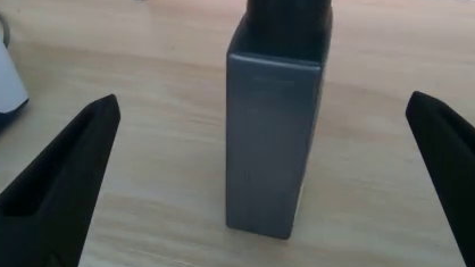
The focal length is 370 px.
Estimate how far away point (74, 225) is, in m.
0.086
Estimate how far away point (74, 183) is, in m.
0.086
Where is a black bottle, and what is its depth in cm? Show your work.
Position in the image: (281, 40)
Edge pixels: (227, 66), (321, 82)
Span in the image = √((321 − 227)² + (82 − 66)²) = 95 px
Actual span ≈ 3.1 cm
Depth = focal length × actual span / span in the image = 370 × 3.1 / 95 = 12.1 cm
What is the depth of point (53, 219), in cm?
7.6
